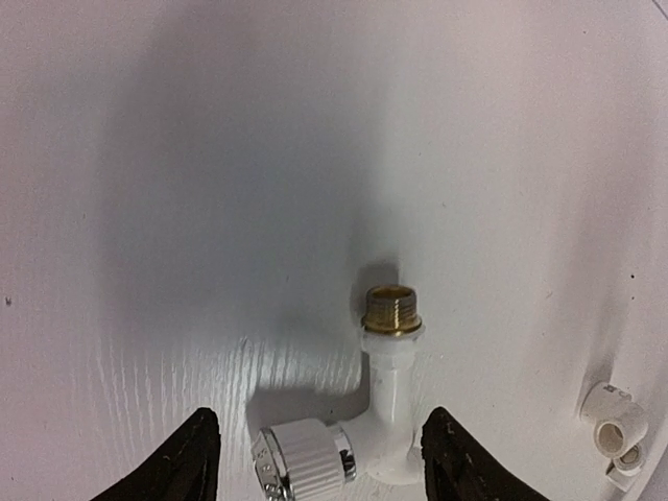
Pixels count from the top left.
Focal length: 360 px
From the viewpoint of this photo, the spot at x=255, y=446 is 0.13 m away.
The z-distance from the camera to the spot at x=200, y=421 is 0.08 m.
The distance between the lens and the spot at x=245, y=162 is 0.13 m.
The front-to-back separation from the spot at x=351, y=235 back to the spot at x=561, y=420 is 0.06 m.
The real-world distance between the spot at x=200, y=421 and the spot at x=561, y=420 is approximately 0.26 m.
